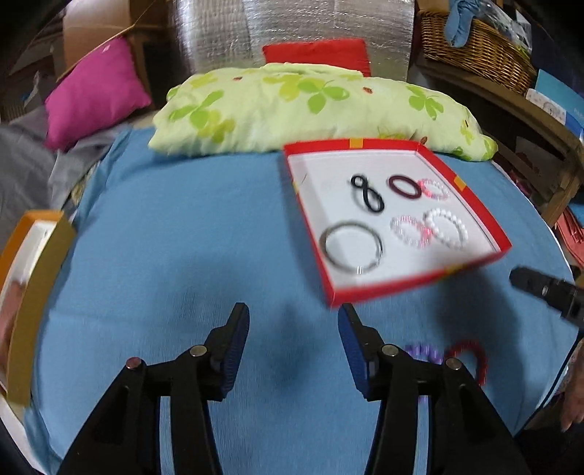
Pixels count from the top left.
depth reading for the spot at [107, 265]: 0.229 metres
the spot at [313, 263] z distance from camera: 0.222 metres
the spot at [348, 402] z distance from camera: 0.140 metres
the spot at [384, 218] distance from the spot at [176, 82]: 1.027 metres
